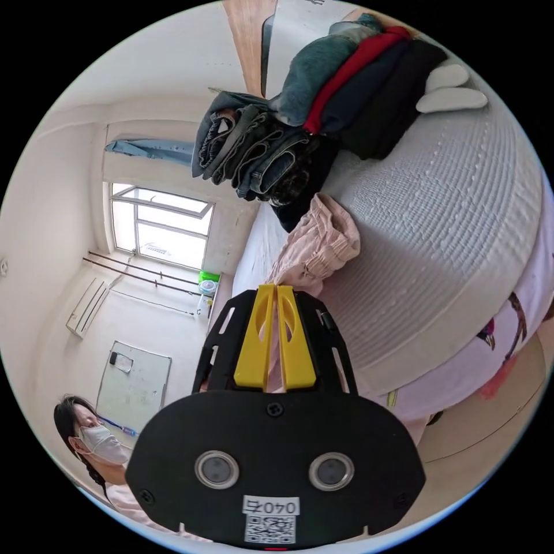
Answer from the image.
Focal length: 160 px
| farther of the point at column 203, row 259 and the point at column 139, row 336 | The point at column 203, row 259. |
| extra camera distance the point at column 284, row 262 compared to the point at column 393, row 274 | 0.3 meters. |
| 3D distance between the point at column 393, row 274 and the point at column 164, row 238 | 3.1 meters. |
